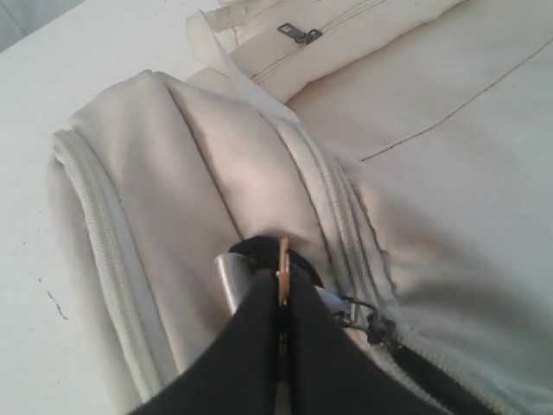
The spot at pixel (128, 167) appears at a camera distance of 0.177 meters.
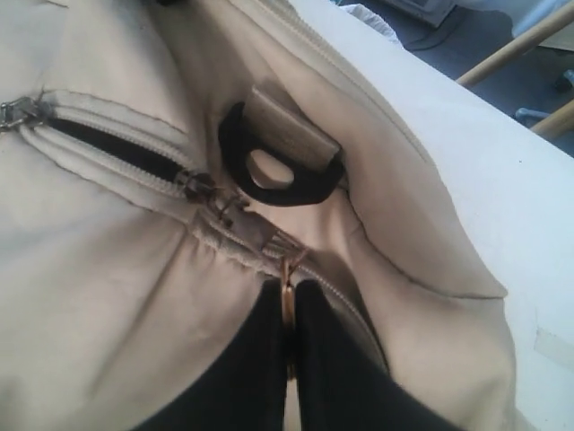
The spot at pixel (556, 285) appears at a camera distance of 0.407 meters.
